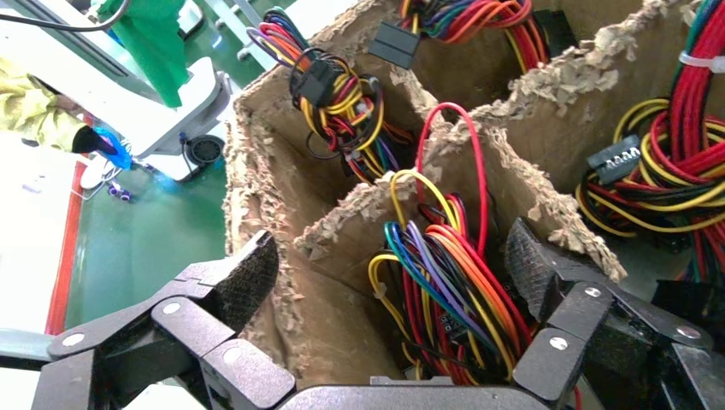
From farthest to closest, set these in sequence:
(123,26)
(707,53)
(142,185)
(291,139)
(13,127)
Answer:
1. (142,185)
2. (13,127)
3. (123,26)
4. (291,139)
5. (707,53)

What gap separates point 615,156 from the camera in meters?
0.191

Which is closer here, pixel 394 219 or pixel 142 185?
pixel 394 219

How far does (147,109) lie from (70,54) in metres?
0.323

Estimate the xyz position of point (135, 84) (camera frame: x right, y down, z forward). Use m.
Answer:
(-0.995, -0.539, 1.596)

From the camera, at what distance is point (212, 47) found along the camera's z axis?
261.5cm

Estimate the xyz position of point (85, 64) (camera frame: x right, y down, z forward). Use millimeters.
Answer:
(-1114, -573, 1464)

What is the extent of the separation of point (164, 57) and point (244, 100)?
133.9 centimetres

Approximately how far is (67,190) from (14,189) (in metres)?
0.295

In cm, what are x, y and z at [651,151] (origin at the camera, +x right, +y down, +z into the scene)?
(12.3, -2.5, 16.0)

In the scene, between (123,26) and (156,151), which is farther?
(156,151)

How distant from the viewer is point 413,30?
18.9 cm

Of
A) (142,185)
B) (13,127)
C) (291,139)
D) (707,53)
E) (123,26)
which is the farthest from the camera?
(142,185)

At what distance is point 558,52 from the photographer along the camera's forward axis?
214 millimetres

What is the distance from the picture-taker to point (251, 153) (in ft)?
0.661

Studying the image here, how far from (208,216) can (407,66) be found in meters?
1.706

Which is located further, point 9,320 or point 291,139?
point 9,320

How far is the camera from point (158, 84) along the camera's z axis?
1264 millimetres

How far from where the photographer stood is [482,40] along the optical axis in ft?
0.755

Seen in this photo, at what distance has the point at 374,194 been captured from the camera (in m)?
0.171

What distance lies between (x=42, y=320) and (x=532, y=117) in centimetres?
242.1

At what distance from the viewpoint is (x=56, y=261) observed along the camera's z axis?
6.738 feet

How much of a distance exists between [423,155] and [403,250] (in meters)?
0.044
